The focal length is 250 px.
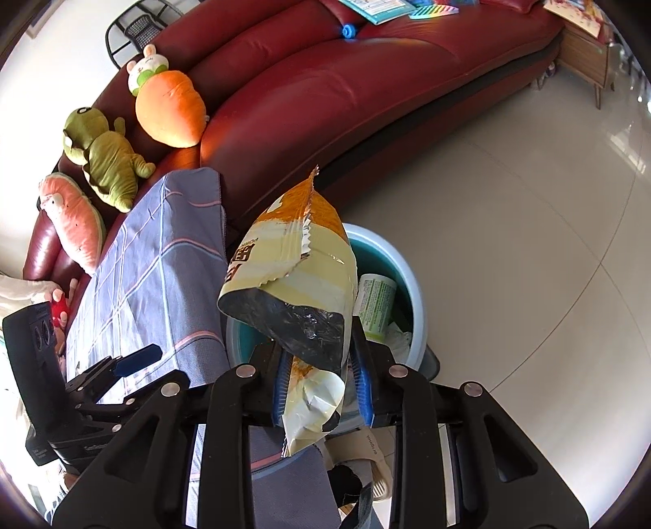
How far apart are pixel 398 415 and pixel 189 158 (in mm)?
843

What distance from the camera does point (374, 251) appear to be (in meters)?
0.268

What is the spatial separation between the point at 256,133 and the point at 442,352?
2.218 ft

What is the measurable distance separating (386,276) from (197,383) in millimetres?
246

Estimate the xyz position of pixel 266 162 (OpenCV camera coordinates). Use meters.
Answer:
(-0.113, -0.204, 0.477)

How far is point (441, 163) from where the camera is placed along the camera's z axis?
2.406ft

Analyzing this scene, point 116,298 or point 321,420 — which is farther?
point 116,298

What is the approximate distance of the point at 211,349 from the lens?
0.236m

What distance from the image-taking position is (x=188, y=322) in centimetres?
24.8

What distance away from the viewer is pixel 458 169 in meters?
0.700

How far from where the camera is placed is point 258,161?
1.565 ft

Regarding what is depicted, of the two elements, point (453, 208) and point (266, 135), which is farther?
point (453, 208)

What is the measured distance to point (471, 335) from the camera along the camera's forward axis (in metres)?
0.525

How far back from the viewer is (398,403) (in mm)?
67

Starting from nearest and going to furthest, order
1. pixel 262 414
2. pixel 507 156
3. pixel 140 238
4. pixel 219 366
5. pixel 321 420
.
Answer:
1. pixel 262 414
2. pixel 321 420
3. pixel 219 366
4. pixel 140 238
5. pixel 507 156

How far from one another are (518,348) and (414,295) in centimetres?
50.9

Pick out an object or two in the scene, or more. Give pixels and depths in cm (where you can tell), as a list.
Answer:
- slipper (366, 447): 47.6 cm
- bin (411, 285): 21.8 cm
- yellow snack bag (293, 277)

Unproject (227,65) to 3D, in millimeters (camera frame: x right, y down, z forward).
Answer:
(-346, -722, 659)
